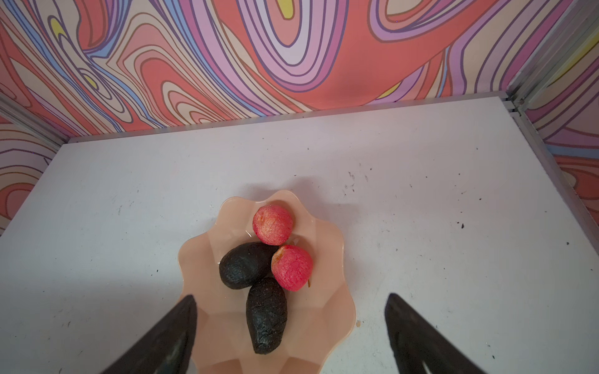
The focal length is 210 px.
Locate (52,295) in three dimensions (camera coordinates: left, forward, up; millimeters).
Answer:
(447, 395, -196)

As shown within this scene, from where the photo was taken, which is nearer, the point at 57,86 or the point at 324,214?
the point at 324,214

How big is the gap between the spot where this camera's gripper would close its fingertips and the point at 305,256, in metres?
0.20

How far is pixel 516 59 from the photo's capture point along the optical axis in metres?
0.40

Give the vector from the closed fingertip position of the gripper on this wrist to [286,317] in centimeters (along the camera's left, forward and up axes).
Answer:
(0.2, 18.3, -11.3)

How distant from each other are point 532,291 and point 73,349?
0.68 m

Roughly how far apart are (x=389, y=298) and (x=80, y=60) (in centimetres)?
68.5

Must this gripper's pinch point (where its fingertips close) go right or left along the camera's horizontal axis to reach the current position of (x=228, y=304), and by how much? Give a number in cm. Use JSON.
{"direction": "left", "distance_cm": 9.1}

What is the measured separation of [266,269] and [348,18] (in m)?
0.41

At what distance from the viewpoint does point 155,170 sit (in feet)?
1.64

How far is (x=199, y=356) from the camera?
0.27 meters

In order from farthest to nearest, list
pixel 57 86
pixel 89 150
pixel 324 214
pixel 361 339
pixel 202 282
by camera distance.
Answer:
pixel 89 150 > pixel 57 86 > pixel 324 214 > pixel 202 282 > pixel 361 339

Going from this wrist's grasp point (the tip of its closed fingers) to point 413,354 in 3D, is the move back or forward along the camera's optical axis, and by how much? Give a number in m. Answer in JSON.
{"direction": "back", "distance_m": 0.019}

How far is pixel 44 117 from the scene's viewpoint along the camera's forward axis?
1.945ft

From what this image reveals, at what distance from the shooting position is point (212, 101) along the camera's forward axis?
0.52 meters

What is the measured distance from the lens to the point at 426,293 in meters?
0.29

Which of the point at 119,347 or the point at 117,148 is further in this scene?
the point at 117,148

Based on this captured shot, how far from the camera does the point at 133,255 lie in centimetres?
40.4

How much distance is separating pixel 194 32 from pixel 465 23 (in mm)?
481

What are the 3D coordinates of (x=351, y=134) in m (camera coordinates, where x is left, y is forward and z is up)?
(-0.130, 0.442, 0.100)

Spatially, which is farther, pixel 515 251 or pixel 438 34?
pixel 438 34

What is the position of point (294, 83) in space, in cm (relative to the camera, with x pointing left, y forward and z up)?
(-1.3, 46.4, 21.2)

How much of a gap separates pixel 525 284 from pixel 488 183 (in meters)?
0.14

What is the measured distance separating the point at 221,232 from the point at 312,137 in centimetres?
26.1

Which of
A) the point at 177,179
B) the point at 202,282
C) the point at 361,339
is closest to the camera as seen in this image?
the point at 361,339

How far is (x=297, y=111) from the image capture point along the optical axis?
0.52 meters

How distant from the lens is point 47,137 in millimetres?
618
